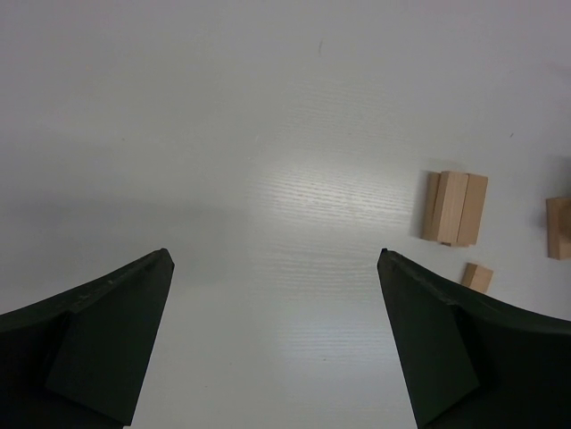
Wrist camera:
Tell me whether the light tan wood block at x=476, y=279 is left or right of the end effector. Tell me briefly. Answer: Looks like right.
